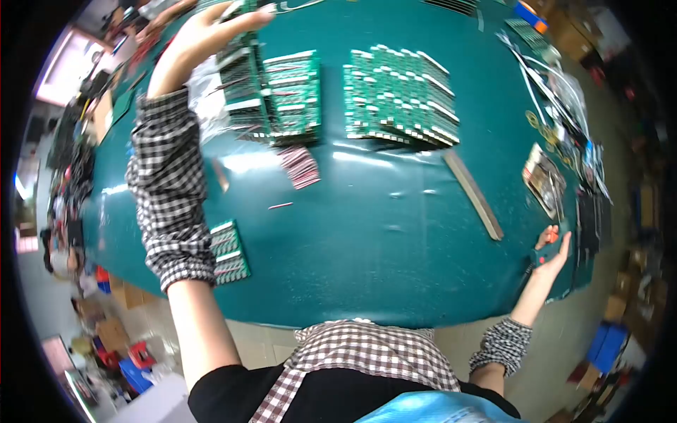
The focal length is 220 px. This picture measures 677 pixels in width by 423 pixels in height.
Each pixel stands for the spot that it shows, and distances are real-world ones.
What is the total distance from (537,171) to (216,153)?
75.6cm

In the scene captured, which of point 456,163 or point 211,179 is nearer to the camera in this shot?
point 456,163

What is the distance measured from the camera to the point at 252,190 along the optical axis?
0.416 metres

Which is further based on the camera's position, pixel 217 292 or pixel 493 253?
pixel 217 292

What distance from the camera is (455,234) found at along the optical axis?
379mm

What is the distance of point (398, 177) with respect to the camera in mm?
395

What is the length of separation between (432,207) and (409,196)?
0.050 m

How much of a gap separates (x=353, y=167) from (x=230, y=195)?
0.878ft

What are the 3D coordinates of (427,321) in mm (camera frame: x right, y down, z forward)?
(166, 217, 380)

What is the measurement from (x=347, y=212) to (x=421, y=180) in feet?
0.499

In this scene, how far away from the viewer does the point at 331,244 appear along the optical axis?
406mm

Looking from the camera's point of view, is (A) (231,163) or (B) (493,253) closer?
(B) (493,253)

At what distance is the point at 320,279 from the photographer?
0.404m

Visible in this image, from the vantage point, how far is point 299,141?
402 millimetres

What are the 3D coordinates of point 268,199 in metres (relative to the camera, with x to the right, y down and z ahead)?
(-0.154, -0.030, 0.413)

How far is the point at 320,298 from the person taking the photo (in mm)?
400

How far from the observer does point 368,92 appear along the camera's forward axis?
34.3 centimetres

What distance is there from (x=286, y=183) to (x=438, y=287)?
0.361 m

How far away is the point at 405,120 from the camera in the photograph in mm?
331

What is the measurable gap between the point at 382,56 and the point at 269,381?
540 millimetres

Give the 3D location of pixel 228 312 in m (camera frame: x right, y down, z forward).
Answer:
(-0.263, 0.222, 0.400)
